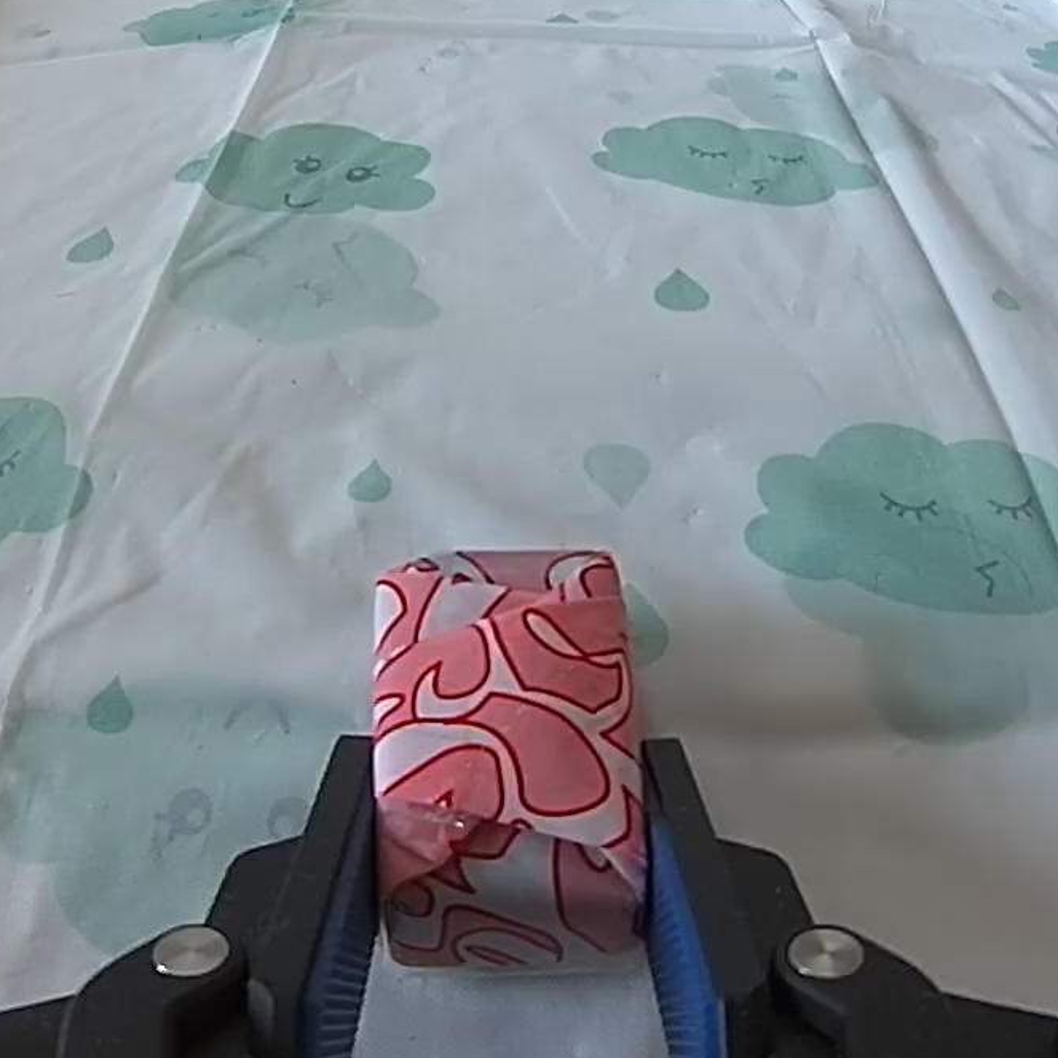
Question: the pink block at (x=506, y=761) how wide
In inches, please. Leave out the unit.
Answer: 1.1

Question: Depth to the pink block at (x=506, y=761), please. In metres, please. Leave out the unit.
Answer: 0.105

